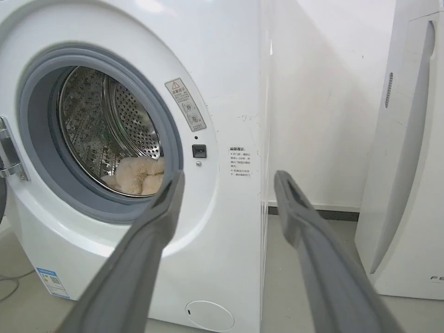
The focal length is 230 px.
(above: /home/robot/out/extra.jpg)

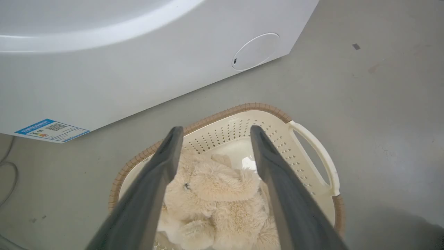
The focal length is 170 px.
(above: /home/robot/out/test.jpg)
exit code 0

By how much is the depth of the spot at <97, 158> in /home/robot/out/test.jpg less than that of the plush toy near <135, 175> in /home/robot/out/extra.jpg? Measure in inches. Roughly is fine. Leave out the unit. 7
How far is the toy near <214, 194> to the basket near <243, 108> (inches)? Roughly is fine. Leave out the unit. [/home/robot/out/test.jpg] 5
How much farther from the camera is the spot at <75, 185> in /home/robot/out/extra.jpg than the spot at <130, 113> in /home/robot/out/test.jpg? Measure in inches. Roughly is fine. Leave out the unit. 5
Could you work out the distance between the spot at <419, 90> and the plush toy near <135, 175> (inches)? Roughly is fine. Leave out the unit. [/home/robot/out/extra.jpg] 26
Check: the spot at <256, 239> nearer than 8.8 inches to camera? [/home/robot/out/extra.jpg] No
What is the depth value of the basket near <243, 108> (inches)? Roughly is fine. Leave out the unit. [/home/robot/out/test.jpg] 10
